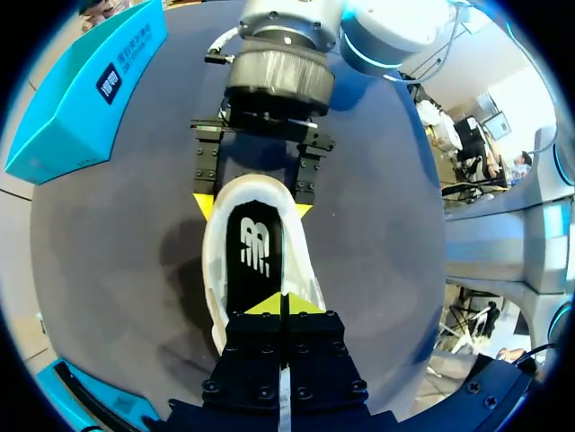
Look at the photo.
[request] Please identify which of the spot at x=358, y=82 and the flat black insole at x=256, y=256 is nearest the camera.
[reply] flat black insole at x=256, y=256
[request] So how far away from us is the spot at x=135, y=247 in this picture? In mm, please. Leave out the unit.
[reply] 188
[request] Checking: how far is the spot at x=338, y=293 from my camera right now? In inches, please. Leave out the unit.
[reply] 9.6
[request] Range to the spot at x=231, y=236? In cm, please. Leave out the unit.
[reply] 18.5
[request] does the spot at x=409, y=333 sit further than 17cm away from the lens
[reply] yep
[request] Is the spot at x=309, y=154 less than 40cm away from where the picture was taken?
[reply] yep
